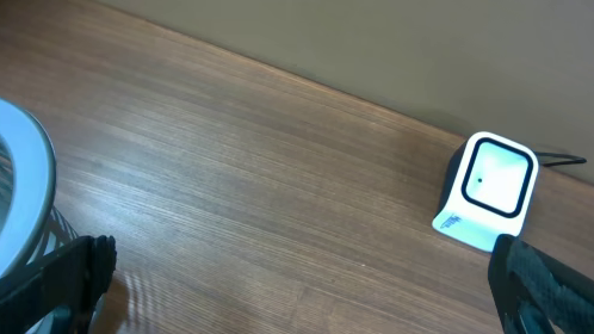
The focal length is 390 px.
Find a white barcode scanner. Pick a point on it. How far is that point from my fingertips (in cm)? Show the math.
Where the fingertips would meet: pixel (293, 256), depth: about 9.5 cm
White barcode scanner: pixel (492, 173), depth: about 46.4 cm
Forward = object depth - fingertip depth = 46.4 - 9.5 = 36.9 cm
Right of the fingertips: about 23.5 cm
Down from the fingertips: about 3.1 cm
Distance = sqrt(forward^2 + right^2 + down^2) = sqrt(36.9^2 + 23.5^2 + 3.1^2) = 43.9 cm
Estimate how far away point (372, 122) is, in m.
0.58
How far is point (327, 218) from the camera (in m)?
0.49
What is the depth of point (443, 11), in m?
0.44
